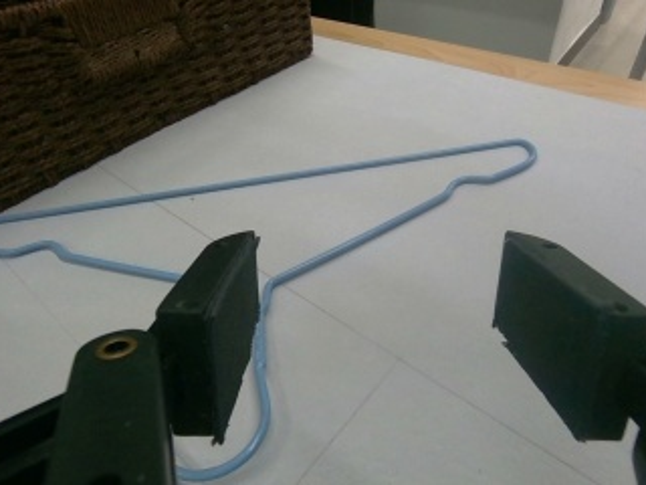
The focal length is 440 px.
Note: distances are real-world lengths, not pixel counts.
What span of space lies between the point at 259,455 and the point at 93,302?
0.134 meters

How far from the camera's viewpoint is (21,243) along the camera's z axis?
0.290m

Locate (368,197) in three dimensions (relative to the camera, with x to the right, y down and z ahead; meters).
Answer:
(0.030, -0.030, 0.291)

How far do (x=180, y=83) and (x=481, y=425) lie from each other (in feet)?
1.136

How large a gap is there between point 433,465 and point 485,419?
30mm

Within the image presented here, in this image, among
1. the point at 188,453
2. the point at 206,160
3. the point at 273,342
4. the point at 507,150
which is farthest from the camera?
the point at 206,160

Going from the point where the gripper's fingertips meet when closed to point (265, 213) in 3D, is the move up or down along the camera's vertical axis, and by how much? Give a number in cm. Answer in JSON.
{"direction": "up", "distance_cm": 2.8}

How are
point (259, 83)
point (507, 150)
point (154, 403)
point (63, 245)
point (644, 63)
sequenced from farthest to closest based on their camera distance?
1. point (644, 63)
2. point (259, 83)
3. point (507, 150)
4. point (63, 245)
5. point (154, 403)

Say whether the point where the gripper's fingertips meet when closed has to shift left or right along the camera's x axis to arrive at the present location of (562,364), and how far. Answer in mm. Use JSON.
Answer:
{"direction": "right", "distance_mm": 31}

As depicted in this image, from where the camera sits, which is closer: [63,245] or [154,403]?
[154,403]

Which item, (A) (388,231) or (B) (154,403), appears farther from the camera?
(A) (388,231)

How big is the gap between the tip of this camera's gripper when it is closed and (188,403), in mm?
55

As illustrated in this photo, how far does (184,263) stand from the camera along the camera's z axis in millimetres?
262

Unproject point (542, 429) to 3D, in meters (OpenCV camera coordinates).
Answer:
(0.088, 0.075, 0.172)

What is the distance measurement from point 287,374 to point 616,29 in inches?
103.54

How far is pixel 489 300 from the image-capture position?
22.1cm

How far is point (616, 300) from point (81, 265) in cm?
28.0

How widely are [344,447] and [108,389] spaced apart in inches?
5.47

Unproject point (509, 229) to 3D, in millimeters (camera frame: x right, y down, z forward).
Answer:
(111, -8, 255)

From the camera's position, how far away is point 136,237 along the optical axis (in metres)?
0.284

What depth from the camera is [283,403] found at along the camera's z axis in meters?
0.193

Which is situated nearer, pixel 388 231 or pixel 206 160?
pixel 388 231

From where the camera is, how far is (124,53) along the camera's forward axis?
0.329 meters

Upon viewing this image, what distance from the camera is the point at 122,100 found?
0.349 metres

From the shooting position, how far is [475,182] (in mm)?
289

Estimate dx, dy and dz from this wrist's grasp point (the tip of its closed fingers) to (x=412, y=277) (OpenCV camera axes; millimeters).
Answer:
(36, 11, 124)

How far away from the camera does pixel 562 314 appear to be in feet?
0.255
